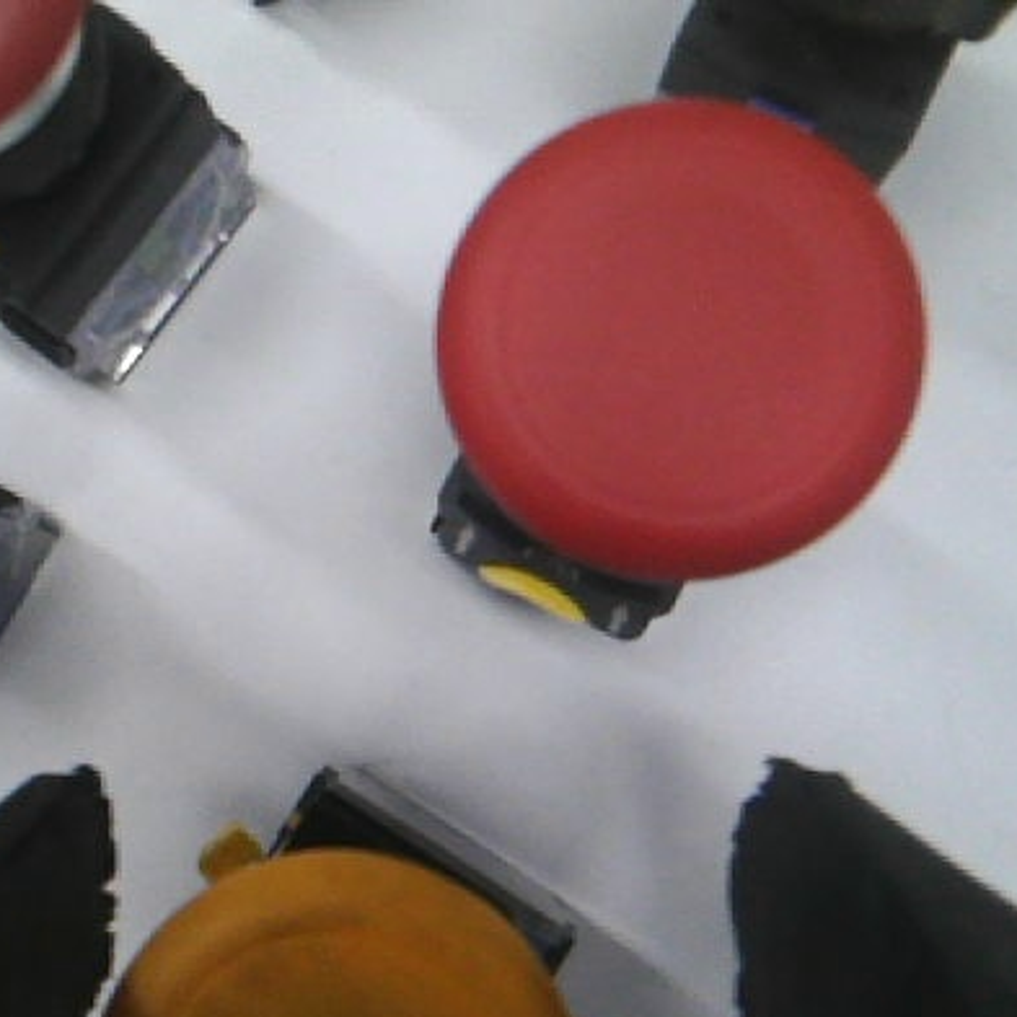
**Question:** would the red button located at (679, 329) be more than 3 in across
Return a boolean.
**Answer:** False

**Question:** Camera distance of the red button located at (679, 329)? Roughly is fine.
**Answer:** 10 cm.

